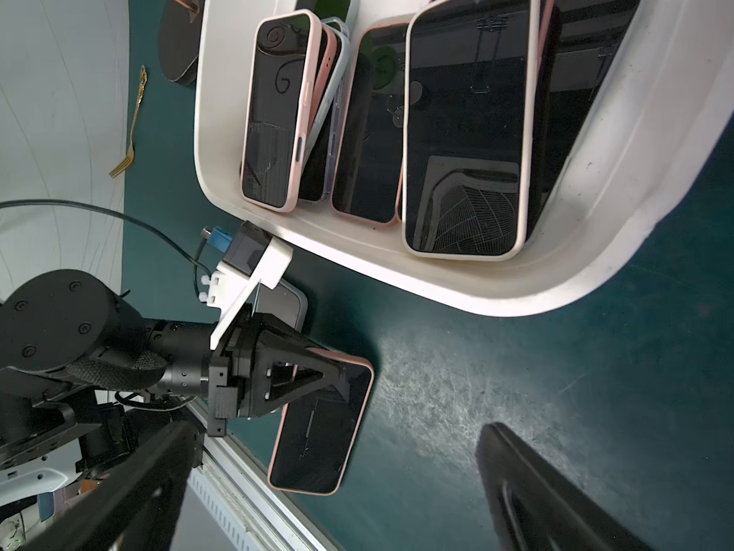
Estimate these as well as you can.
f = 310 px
claw alignment to the pink-cased phone at <302, 125> (cm)	2.3 to the left and 7.3 up
the pink-cased phone at <302, 125> offset from the fingertips along pointing direction (cm)	22.1
